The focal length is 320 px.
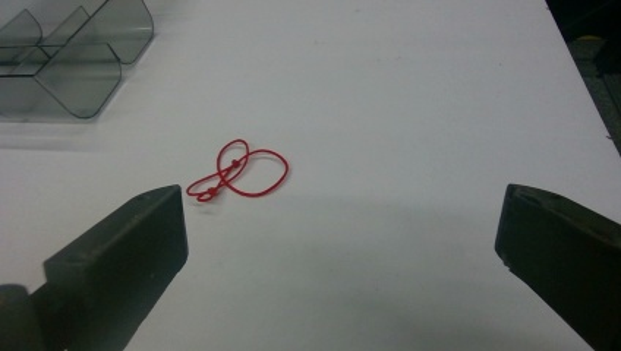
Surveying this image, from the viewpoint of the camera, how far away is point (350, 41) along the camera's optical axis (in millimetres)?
239

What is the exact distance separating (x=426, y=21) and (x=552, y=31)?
0.275ft

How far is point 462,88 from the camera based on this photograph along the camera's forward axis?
19.7 cm

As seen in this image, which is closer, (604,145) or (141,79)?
(604,145)

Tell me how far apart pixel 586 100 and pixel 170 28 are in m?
0.32

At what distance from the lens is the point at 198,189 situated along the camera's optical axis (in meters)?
0.18

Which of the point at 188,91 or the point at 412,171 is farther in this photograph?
the point at 188,91

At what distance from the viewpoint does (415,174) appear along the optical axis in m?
0.17

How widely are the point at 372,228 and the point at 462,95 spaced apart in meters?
0.11

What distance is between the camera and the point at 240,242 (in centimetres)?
15.5

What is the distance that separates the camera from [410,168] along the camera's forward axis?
167 mm

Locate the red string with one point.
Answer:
(238,171)

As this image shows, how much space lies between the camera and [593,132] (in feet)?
0.55

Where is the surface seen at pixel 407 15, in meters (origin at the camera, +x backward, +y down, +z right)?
(-0.250, -0.126, 0.077)

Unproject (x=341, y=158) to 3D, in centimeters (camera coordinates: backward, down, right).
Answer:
(-17.7, -0.9, 1.8)

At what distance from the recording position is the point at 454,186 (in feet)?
0.52

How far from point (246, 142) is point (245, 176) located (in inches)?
1.01

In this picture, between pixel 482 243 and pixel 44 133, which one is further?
pixel 44 133
